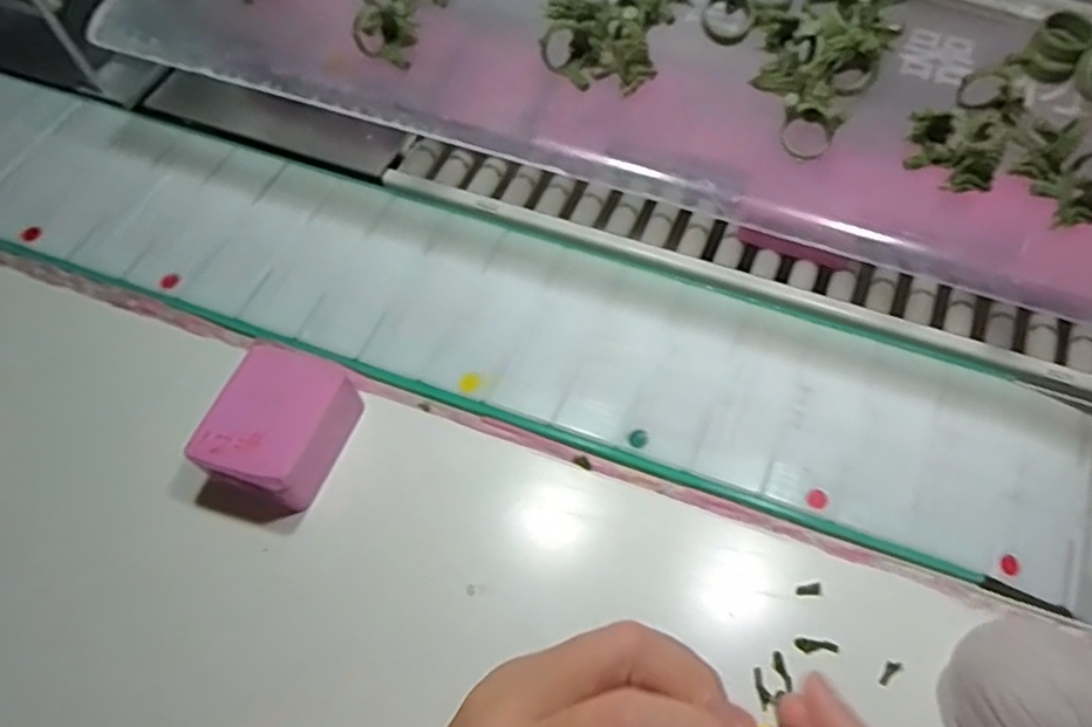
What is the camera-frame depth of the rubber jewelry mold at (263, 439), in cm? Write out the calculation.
Opposite edges: (315, 356), (241, 488)
Physical span across the view ≈ 7.5 cm
Span in the image = √((315 − 241)² + (488 − 356)²) = 151 px
Focal length ≈ 750 px
Depth = focal length × physical span ÷ span in the image = 750 × 7.5 ÷ 151 = 37.3 cm
